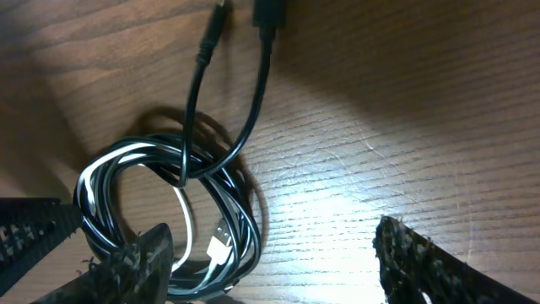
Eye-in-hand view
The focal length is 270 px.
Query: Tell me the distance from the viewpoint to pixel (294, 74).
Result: approximately 141 mm
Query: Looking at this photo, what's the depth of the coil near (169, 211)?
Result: approximately 186 mm
